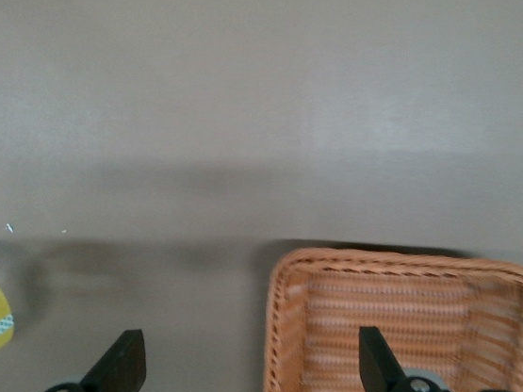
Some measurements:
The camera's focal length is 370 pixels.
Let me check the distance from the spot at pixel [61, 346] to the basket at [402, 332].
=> It's about 38.6 centimeters.
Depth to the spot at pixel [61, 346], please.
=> Its depth is about 42.4 centimeters.
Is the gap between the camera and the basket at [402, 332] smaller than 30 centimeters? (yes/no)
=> no
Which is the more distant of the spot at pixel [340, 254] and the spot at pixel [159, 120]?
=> The more distant is the spot at pixel [159, 120].
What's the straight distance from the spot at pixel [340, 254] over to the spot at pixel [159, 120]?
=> About 22.8 centimeters.
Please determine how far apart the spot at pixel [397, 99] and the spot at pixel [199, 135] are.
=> It comes to 20.3 centimeters.
